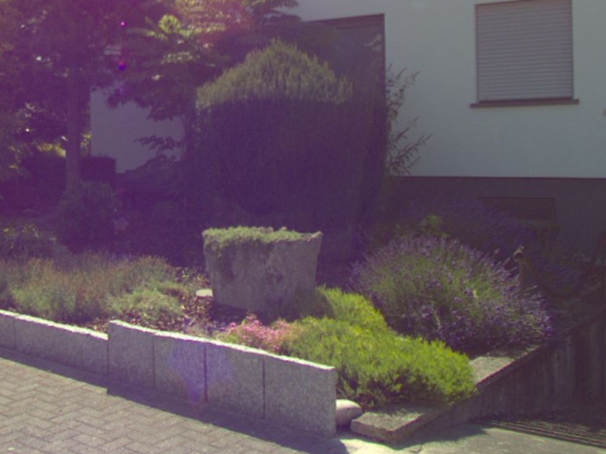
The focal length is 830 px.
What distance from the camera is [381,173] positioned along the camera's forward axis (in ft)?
30.8

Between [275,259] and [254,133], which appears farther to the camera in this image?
[254,133]

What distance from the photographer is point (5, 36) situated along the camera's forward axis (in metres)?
10.5

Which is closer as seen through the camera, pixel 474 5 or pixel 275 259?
pixel 275 259

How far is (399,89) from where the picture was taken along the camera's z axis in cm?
1288

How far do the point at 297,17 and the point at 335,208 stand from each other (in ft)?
16.7

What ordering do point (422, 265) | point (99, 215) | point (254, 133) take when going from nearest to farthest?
point (422, 265) → point (254, 133) → point (99, 215)

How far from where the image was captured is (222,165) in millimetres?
8575

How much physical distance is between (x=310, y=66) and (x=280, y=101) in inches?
32.9

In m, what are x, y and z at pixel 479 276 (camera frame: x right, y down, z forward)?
(1.35, 0.36, 7.19)

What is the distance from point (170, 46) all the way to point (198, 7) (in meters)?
0.63

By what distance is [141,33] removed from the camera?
406 inches

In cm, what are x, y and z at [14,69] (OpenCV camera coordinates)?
(-377, -201, 1041)

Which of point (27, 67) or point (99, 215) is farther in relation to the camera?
point (27, 67)

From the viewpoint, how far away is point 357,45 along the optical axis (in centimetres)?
1325

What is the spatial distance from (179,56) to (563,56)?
5306mm

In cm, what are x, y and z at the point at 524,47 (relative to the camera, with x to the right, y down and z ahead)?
(298, -245, 1233)

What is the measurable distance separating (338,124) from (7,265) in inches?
146

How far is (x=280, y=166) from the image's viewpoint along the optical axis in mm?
8750

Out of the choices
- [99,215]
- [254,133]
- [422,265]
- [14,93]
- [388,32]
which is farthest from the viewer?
[388,32]

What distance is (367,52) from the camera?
43.3 ft

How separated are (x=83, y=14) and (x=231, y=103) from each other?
13.6 ft

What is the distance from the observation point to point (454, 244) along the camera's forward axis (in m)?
7.43
